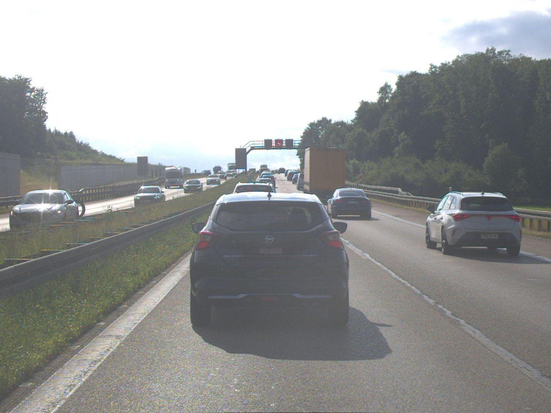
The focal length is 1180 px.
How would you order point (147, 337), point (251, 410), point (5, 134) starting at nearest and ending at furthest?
point (251, 410) < point (147, 337) < point (5, 134)

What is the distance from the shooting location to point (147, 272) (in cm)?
1865

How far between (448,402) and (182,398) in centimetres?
194

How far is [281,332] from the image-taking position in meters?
12.6

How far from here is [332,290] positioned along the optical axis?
12249mm

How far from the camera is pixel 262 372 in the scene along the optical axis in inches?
387

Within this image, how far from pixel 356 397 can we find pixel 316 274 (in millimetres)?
3726

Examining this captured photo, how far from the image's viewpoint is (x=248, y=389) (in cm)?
905

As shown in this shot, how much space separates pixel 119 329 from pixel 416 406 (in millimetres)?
5145

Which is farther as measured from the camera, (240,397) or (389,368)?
(389,368)

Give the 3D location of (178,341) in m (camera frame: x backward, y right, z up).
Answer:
(-11.81, -0.97, -1.34)

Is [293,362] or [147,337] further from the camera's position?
[147,337]

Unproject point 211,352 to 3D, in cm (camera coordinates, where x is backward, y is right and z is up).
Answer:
(-1110, -60, -136)

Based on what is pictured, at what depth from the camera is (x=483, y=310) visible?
48.9ft

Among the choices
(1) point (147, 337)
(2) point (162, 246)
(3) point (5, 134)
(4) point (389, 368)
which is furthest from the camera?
(3) point (5, 134)

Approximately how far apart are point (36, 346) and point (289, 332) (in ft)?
10.9

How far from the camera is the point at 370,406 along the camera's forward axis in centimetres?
834

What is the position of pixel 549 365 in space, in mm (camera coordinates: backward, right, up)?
(-10361, 2410, -1389)

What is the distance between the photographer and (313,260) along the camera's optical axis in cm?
1229

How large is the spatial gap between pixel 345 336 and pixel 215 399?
3.88 metres

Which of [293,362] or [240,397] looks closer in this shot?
[240,397]

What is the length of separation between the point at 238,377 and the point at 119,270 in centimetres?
646

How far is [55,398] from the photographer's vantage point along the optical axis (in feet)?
28.3
